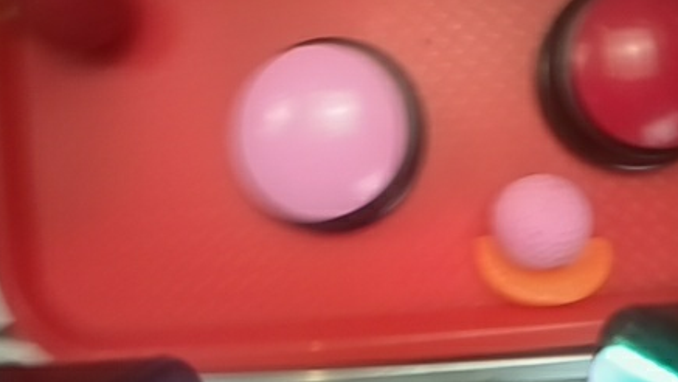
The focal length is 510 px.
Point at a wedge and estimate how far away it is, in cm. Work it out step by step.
Pixel: (543, 278)
Opposite edges: (478, 271), (610, 273)
Size in the image = √((610 - 478)² + (273 - 271)²) = 132 px
Actual size ≈ 5.8 cm
Distance from the camera = focal length · actual size / size in the image = 510 · 5.8 / 132 = 22.4 cm
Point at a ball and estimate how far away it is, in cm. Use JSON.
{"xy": [543, 222], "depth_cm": 20.0}
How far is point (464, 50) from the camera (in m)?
0.235
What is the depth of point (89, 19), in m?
0.218
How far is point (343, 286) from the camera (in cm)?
23.7
